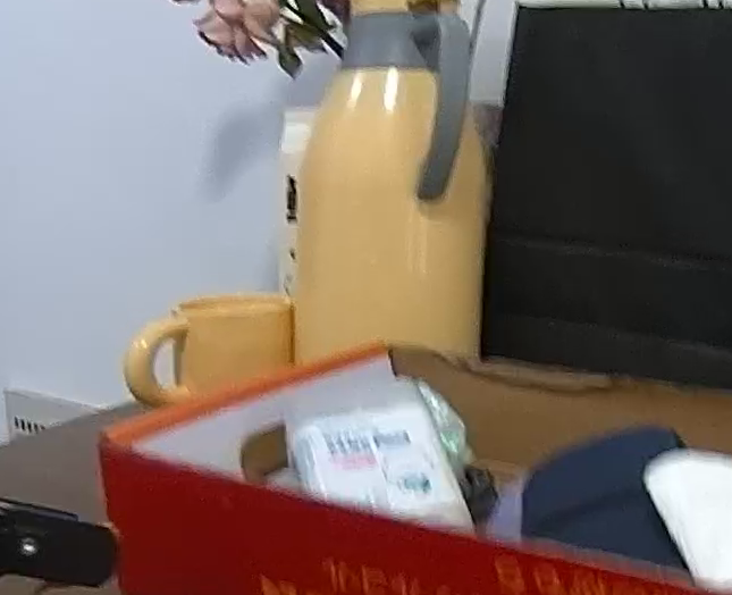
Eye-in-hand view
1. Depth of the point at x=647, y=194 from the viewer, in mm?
615 millimeters
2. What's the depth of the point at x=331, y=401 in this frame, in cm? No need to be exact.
46 centimeters
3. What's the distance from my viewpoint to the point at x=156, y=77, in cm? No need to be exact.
108 centimeters
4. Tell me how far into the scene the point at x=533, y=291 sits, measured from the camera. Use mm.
675 millimeters
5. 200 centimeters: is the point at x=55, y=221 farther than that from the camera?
No
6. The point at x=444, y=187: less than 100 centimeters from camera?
Yes
